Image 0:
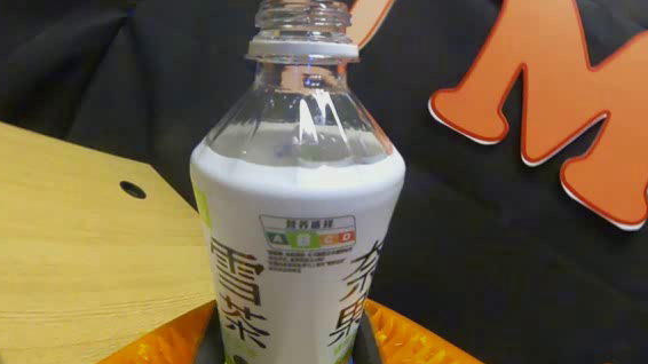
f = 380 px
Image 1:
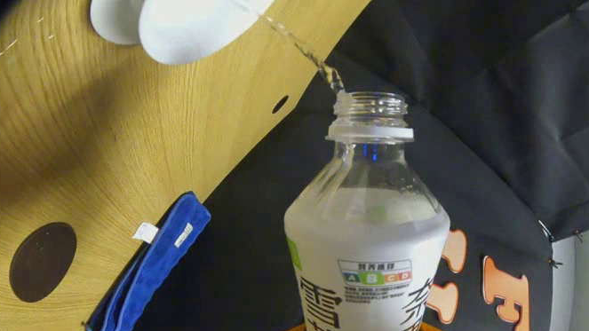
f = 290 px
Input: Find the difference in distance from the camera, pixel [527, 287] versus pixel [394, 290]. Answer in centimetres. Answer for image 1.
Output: 54.1 cm.
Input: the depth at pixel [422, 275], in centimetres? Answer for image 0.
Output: 48.2 cm.
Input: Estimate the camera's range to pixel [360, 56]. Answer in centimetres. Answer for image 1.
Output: 80.7 cm.
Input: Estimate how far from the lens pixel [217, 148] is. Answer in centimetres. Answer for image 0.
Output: 8.5 cm.
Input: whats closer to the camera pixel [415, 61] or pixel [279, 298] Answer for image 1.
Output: Pixel [279, 298].
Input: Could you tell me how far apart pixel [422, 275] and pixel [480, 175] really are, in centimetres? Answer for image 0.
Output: 17.0 cm.
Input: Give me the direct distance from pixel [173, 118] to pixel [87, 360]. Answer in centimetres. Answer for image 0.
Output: 58.6 cm.
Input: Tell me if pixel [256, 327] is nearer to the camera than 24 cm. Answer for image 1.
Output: No.
